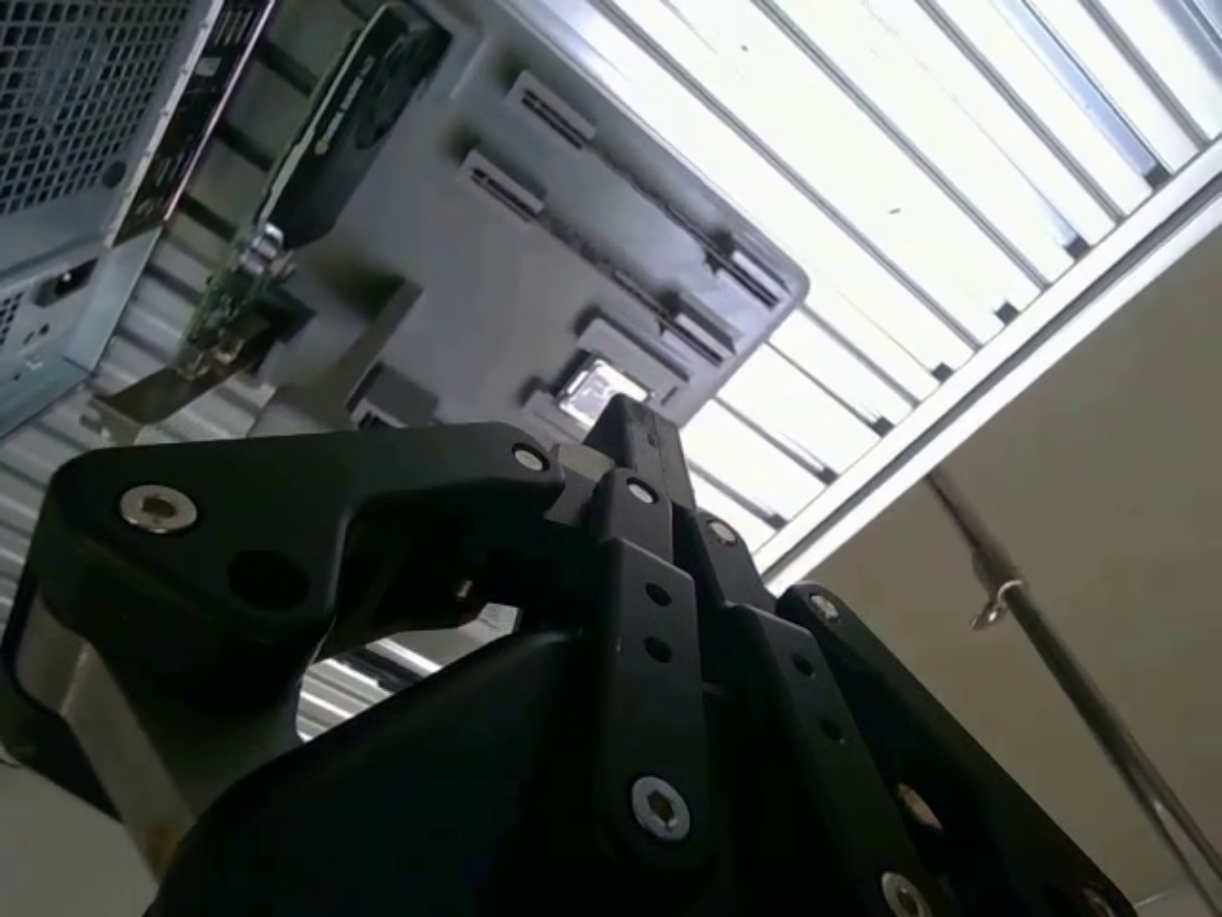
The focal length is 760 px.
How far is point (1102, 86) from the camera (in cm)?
31.2
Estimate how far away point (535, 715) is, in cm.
7.5
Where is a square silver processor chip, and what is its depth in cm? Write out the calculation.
Position in the image: (596, 383)
Edges: (580, 425), (622, 373)
Size in the image = √((622 − 580)² + (425 − 373)²) = 67 px
Real size ≈ 3.4 cm
Depth = focal length × real size ÷ size in the image = 760 × 3.4 ÷ 67 = 38.6 cm
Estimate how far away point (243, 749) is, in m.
0.07
